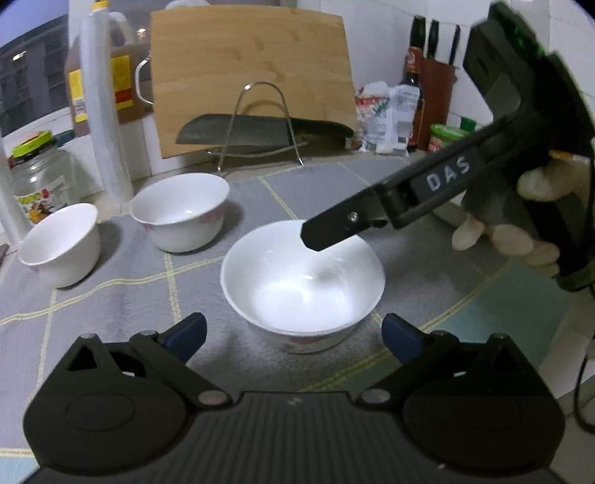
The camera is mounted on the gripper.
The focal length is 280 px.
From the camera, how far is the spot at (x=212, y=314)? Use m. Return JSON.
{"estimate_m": 0.216}
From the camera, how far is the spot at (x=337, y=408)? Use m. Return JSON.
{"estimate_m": 0.055}
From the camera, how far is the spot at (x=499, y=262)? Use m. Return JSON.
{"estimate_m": 0.271}
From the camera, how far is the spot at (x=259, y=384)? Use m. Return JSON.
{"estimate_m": 0.172}
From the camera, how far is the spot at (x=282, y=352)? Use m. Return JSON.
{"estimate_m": 0.191}
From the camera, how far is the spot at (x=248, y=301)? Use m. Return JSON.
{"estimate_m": 0.189}
